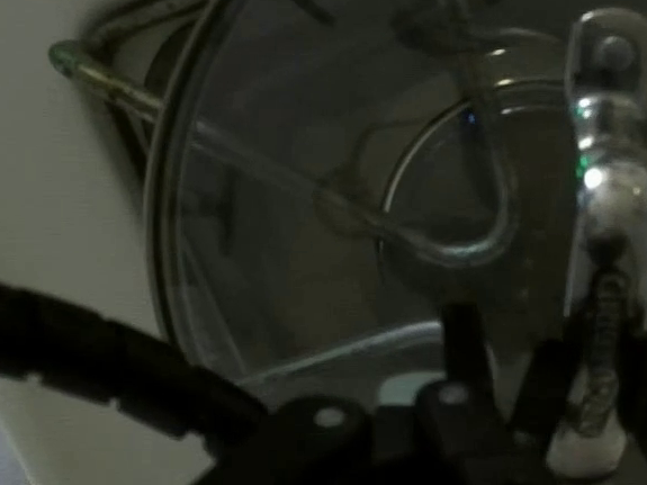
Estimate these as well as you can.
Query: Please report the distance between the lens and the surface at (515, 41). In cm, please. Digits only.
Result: 22.1
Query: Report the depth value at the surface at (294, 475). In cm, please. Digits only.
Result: 10.4
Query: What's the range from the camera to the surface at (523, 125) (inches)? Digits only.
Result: 8.9
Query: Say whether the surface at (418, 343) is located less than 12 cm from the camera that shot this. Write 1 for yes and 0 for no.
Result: 0
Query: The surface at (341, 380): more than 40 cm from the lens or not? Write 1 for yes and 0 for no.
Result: 0
